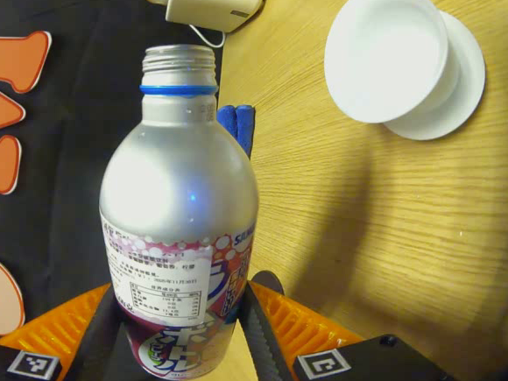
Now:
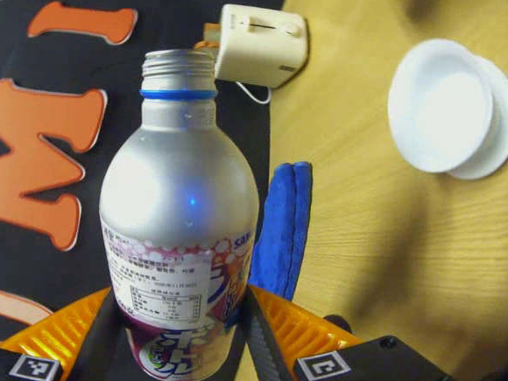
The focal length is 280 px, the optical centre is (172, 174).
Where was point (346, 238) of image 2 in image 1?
[282, 188]
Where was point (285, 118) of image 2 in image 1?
[235, 62]
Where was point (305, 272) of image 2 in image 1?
hidden
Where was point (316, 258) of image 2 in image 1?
hidden
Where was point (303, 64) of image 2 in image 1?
[257, 10]
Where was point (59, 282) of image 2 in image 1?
[1, 227]
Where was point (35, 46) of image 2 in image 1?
out of view
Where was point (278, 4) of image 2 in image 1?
out of view
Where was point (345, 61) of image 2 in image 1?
[299, 8]
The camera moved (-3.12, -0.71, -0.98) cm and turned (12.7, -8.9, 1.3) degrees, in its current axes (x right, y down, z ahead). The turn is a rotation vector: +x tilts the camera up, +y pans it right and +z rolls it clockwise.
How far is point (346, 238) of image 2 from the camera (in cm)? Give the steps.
Same point in image 1: (282, 188)
Lens distortion: too large to triangulate
Depth ≈ 24.0 cm
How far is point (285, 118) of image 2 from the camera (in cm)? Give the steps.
Same point in image 1: (235, 62)
Lens distortion: too large to triangulate
Depth ≈ 49.5 cm
